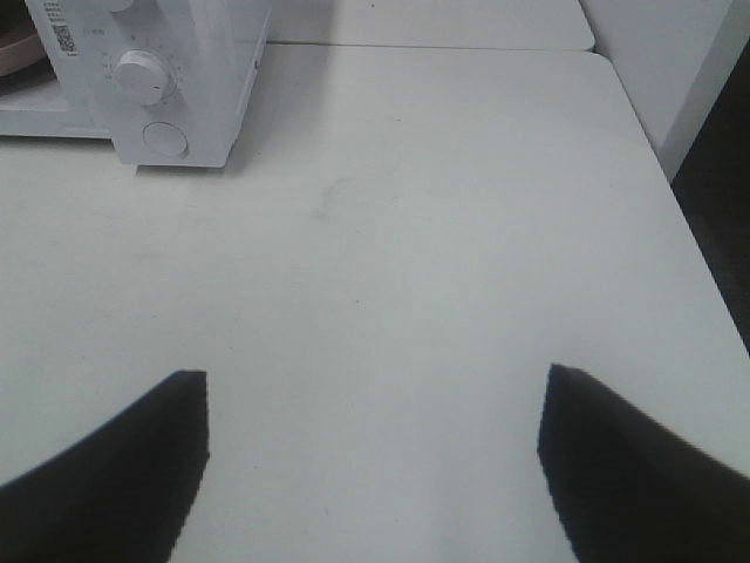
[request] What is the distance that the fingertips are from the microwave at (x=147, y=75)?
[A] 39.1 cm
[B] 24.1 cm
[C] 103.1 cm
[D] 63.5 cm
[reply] [A] 39.1 cm
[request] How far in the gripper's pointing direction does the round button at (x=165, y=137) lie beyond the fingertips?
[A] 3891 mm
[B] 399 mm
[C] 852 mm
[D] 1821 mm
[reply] [B] 399 mm
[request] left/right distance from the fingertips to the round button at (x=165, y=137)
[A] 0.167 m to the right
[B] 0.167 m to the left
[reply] [B] 0.167 m to the left
